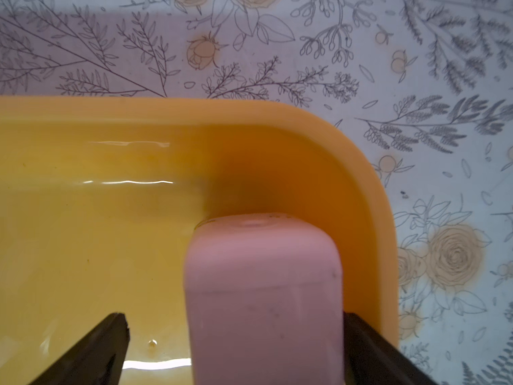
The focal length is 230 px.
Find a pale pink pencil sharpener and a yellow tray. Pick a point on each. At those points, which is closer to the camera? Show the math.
Pale pink pencil sharpener: pixel (264, 269), depth ≈ 7.0 cm
Yellow tray: pixel (61, 193), depth ≈ 14.3 cm
Comparison: 7.0 < 14.3
Answer: pale pink pencil sharpener
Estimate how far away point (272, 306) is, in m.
0.07
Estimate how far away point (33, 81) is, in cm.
14.2
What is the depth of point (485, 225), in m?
0.16
